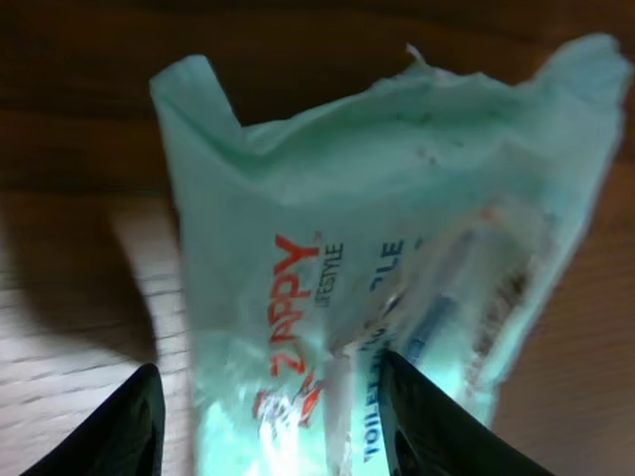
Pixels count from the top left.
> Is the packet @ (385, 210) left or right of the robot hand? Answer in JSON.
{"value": "right"}
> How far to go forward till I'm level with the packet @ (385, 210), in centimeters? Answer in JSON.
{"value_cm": 1.6}
